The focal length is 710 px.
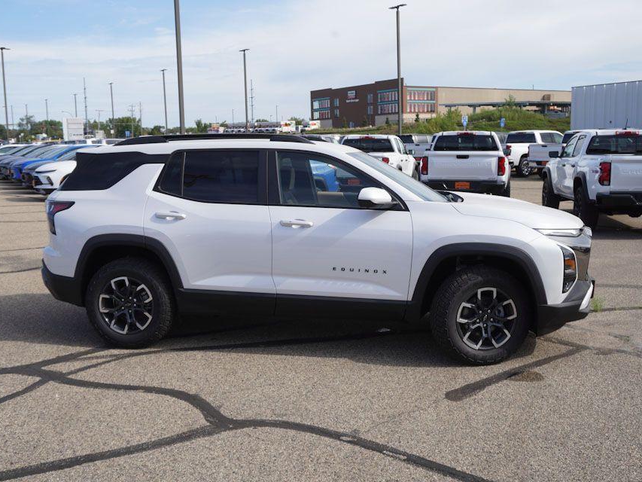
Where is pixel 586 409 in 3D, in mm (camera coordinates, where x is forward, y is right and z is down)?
(4575, 1694, 1073)

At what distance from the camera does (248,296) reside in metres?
5.64

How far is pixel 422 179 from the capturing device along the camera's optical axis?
16.7 metres

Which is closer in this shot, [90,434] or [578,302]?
[90,434]

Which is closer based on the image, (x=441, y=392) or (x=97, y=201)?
(x=441, y=392)

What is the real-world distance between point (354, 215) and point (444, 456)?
213cm

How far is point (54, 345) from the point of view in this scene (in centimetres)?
607

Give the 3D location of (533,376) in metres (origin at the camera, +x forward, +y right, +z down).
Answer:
(5.23, 1.55, 0.99)

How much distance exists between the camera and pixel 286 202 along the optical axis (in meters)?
5.67

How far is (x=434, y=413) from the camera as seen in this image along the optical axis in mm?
4529

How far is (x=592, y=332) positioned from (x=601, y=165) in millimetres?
6146

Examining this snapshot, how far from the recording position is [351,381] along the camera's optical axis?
5.11 metres

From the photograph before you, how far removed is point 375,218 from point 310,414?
167 cm

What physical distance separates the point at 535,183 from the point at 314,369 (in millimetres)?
21504

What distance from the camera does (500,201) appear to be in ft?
20.2

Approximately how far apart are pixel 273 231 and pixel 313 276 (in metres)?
0.47

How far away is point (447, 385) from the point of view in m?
5.03

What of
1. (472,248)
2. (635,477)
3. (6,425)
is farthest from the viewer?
(472,248)

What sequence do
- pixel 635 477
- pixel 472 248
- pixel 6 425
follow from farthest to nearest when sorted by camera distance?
pixel 472 248
pixel 6 425
pixel 635 477

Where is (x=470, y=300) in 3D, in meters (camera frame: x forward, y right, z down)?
(5.42, 1.14, 0.45)

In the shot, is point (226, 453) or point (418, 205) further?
point (418, 205)

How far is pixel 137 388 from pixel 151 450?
1.07 m

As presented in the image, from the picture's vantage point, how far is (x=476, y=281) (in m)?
5.35
